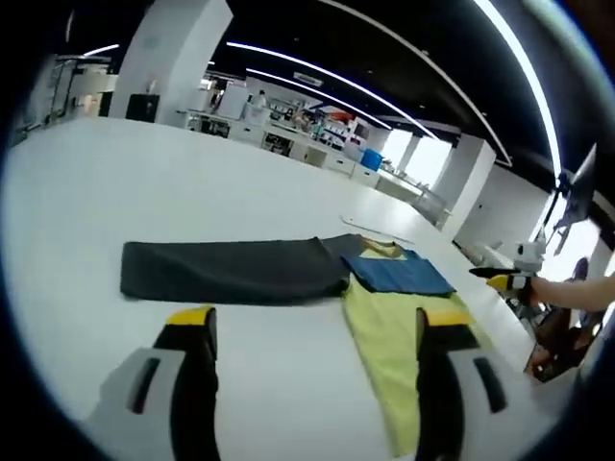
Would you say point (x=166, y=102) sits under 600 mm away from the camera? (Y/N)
N
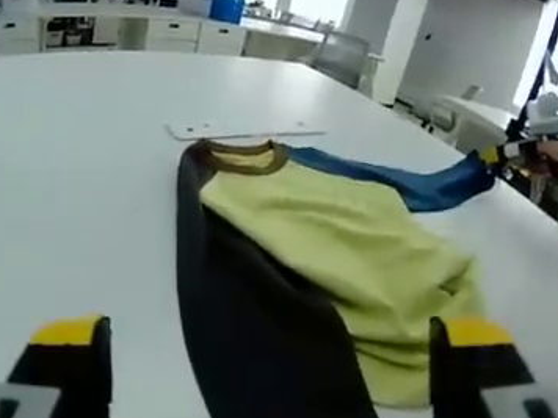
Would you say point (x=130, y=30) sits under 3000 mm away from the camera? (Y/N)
Y
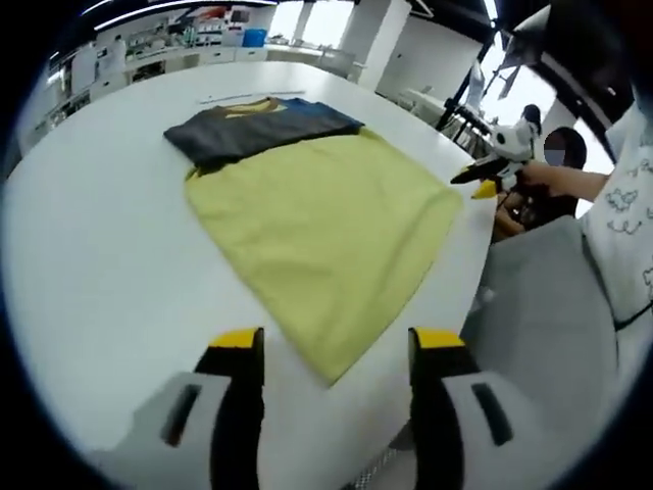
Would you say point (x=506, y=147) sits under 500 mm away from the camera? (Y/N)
Y
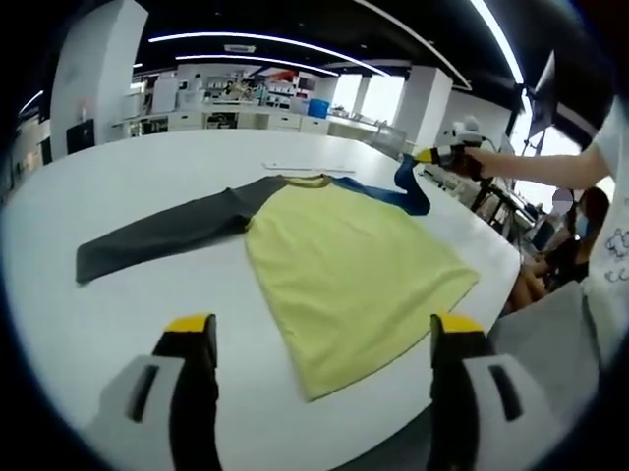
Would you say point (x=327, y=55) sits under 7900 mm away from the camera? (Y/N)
Y
